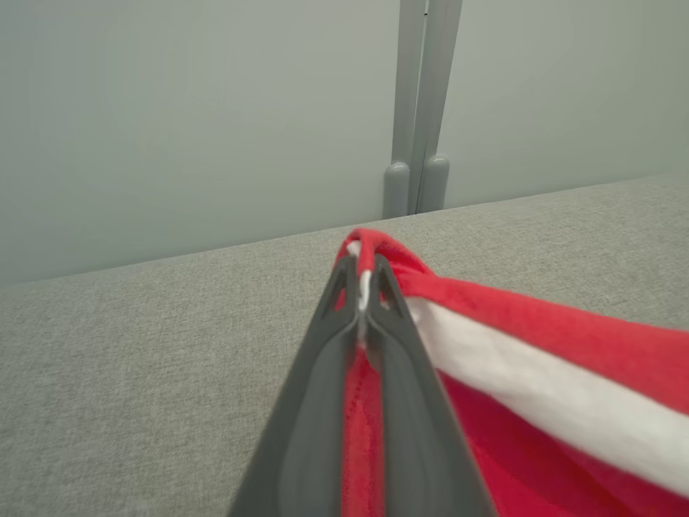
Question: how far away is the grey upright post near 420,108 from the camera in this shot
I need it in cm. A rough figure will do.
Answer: Estimated at 48 centimetres.

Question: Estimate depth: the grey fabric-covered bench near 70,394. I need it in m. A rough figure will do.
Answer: It's about 0.17 metres away.

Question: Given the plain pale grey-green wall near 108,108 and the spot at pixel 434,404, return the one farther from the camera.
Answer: The plain pale grey-green wall near 108,108.

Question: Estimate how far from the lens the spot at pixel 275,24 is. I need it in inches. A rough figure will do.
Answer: The spot at pixel 275,24 sits about 15 inches away.

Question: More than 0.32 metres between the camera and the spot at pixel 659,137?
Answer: Yes

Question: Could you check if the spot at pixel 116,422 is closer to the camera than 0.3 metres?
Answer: Yes

